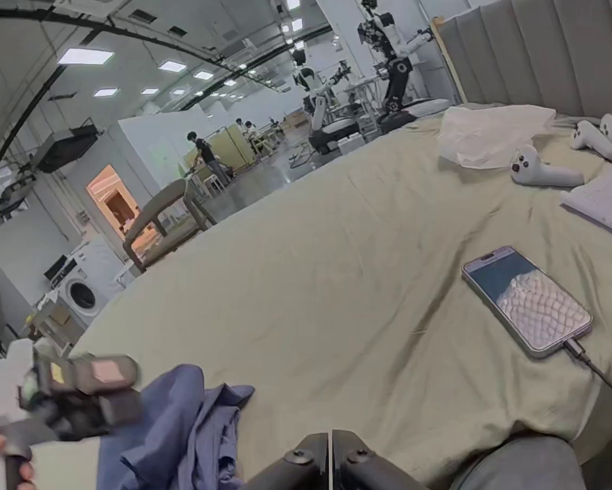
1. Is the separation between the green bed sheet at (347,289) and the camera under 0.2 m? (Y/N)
N
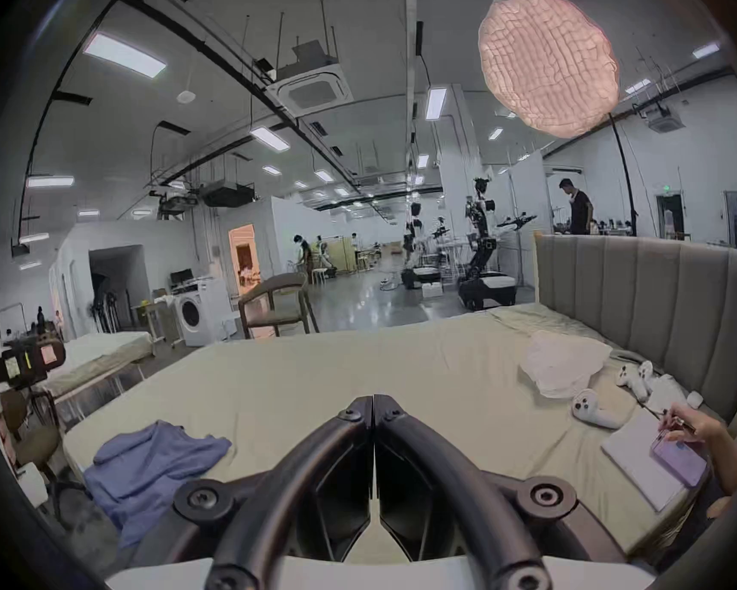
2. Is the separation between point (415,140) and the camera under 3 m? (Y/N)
N
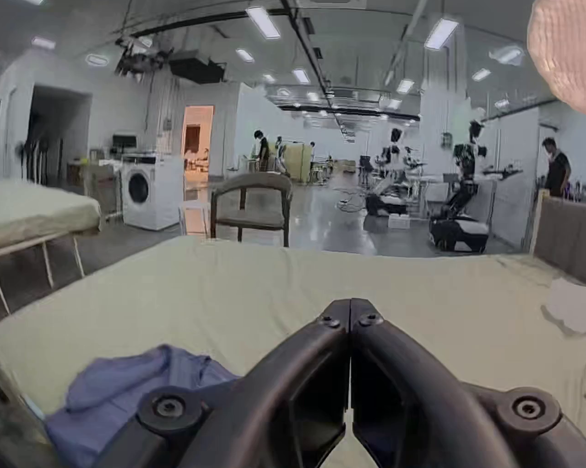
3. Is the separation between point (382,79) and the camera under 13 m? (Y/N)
Y
